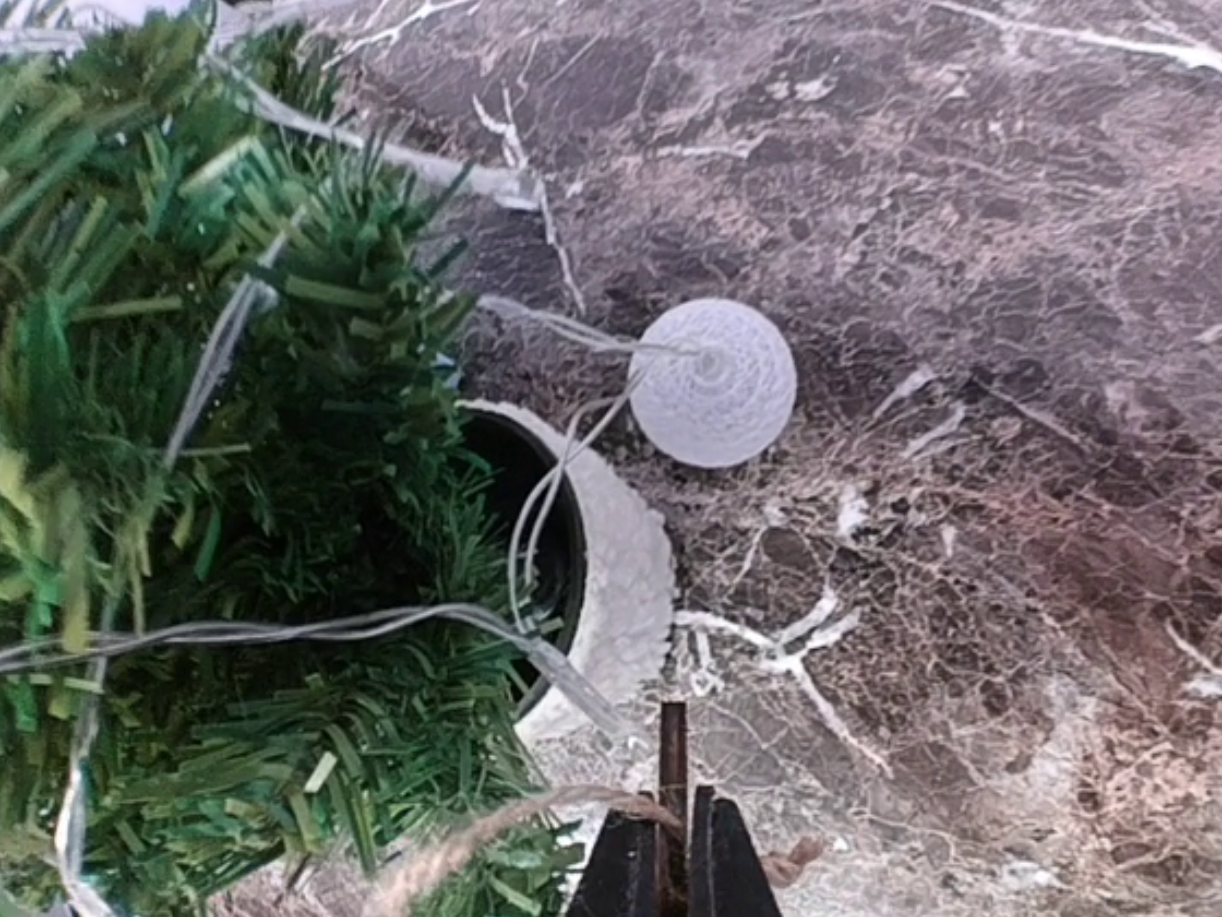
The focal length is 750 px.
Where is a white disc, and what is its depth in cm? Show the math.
Pixel: (712, 407)
Endpoints: (713, 300), (713, 468)
Span in pixels = 468 - 300 = 168 px
Real span: about 5.0 cm
Depth = focal length * real span / span in pixels = 750 * 5.0 / 168 = 22.3 cm
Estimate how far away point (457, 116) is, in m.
0.364
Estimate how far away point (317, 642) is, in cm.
9.1
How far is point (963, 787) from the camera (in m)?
0.185
